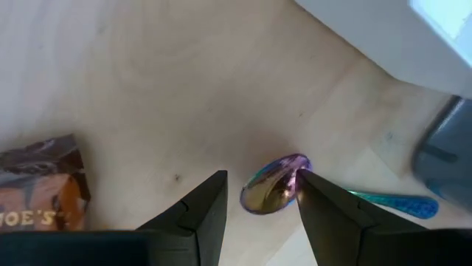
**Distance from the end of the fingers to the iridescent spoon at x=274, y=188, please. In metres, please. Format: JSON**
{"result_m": 0.010}

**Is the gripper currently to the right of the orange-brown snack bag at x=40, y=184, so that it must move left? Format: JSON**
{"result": true}

